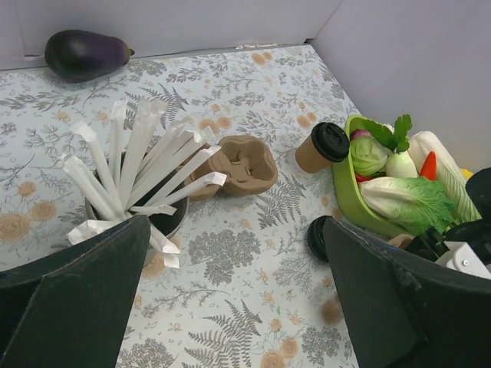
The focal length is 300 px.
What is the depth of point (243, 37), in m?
0.747
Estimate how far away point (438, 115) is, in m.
0.769
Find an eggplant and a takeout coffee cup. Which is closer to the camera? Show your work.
Eggplant: pixel (79, 55), depth: about 46.1 cm
Takeout coffee cup: pixel (326, 146), depth: about 57.0 cm
Depths: 46.1 < 57.0
Closer to the camera: eggplant
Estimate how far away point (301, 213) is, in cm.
60.5
